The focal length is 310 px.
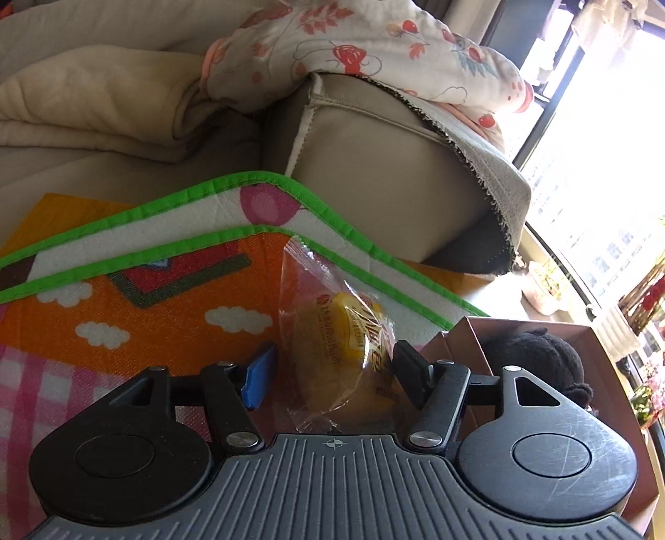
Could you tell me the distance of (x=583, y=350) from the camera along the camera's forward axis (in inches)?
8.38

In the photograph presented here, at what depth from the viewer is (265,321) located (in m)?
0.180

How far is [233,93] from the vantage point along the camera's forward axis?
280 millimetres

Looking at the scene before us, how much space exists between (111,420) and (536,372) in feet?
0.576

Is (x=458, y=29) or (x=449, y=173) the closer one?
(x=449, y=173)

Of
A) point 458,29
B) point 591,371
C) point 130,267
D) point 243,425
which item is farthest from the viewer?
point 458,29

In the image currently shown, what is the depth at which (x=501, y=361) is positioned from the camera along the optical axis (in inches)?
5.66

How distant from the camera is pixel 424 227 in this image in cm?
27.6

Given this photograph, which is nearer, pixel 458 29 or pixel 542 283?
pixel 458 29

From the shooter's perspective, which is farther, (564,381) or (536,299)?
(536,299)

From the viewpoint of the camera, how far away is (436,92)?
0.259 meters

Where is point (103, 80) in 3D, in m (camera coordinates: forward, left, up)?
(0.267, 0.306, 0.259)

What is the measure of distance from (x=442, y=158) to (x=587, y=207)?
2.277 meters

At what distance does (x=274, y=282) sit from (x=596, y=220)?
7.761 feet

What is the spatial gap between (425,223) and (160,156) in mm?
343

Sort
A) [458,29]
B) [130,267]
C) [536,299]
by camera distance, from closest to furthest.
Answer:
[130,267] → [458,29] → [536,299]

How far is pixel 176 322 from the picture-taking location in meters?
0.155

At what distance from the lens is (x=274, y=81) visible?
0.249 meters

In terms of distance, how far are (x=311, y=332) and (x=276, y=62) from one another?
0.817 feet

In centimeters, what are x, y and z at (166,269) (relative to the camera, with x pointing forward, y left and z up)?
(17.4, 10.4, 0.3)

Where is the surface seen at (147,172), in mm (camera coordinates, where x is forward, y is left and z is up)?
(348, 249, 137)

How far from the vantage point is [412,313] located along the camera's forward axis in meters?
0.236

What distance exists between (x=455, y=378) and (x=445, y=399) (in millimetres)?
14
